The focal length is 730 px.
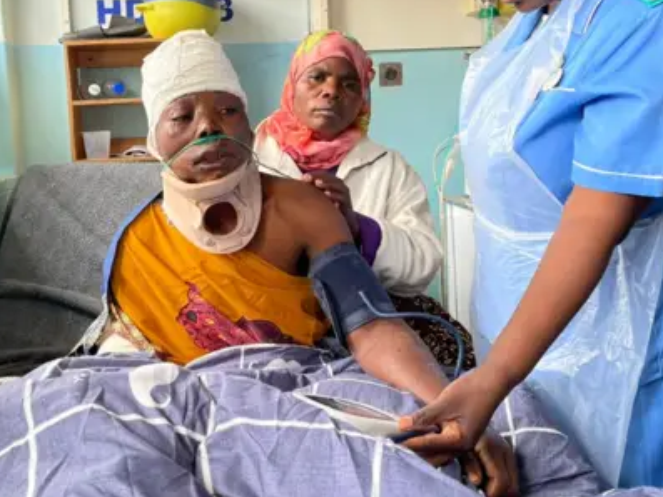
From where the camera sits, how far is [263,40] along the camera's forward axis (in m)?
2.88

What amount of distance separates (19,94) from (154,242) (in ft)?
5.83

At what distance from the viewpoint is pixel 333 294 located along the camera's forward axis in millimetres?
1232

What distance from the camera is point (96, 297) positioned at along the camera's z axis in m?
1.95

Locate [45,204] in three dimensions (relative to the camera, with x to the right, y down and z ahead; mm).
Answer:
(-839, -129, 2081)

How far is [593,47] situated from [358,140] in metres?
0.93

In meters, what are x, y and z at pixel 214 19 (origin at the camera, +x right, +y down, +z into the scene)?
(-0.42, -0.82, 2.54)

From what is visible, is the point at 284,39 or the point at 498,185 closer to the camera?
the point at 498,185

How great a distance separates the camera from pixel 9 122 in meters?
2.64

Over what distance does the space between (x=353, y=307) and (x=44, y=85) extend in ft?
6.74

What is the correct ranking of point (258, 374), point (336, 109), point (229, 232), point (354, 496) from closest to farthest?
point (354, 496)
point (258, 374)
point (229, 232)
point (336, 109)

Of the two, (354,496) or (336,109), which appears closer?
(354,496)

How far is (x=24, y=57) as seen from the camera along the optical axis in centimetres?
271

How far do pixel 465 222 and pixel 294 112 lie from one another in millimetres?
1011

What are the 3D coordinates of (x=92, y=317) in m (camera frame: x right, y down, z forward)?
(-0.63, 0.18, 1.90)

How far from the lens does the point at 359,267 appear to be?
1249 mm

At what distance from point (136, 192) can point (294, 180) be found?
3.03 ft

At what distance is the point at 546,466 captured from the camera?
982 mm

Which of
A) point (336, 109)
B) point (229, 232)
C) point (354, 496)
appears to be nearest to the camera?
point (354, 496)

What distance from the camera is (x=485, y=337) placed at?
1336 millimetres

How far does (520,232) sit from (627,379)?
24 centimetres

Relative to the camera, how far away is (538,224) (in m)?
1.08
